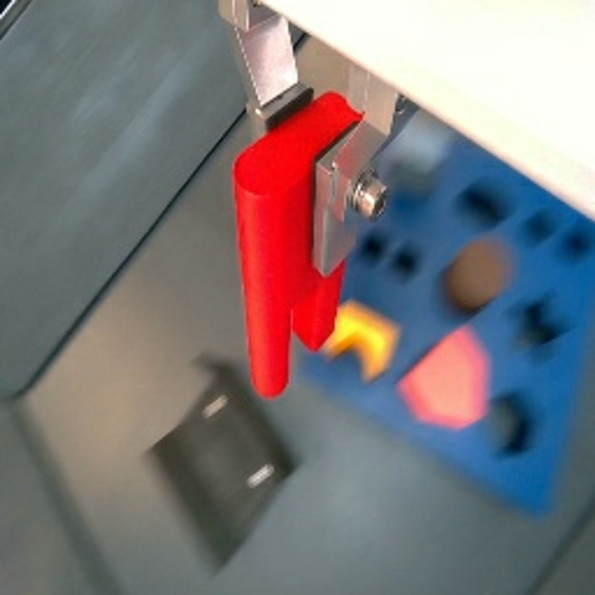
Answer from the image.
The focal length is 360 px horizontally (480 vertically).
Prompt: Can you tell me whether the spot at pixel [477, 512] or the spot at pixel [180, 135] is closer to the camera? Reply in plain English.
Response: The spot at pixel [477, 512] sits closer.

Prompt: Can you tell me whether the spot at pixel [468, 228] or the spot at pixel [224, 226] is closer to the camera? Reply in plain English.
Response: The spot at pixel [468, 228] sits closer.

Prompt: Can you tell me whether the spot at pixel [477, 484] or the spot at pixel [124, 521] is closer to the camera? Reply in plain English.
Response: The spot at pixel [477, 484] sits closer.

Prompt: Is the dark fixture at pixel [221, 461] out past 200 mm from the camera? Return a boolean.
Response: true

